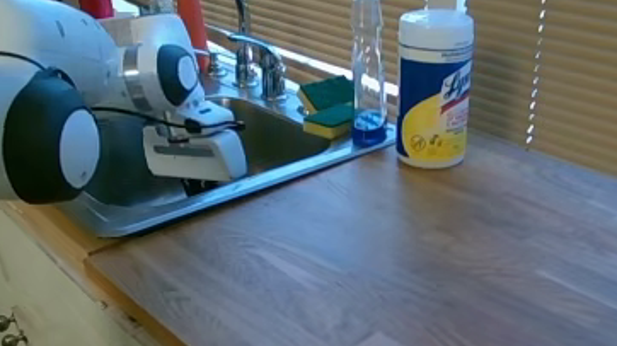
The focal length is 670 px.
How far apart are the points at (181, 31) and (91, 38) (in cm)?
31.7
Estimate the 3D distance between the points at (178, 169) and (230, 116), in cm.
14.2
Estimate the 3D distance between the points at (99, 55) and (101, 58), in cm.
0.4
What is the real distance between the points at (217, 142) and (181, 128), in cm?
6.1
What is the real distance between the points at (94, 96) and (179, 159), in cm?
37.5
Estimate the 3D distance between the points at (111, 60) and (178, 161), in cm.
38.1
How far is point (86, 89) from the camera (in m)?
0.693
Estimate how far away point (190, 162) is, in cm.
107.0
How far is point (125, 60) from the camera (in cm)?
90.0
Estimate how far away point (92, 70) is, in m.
0.689
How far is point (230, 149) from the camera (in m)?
1.020
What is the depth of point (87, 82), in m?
0.692
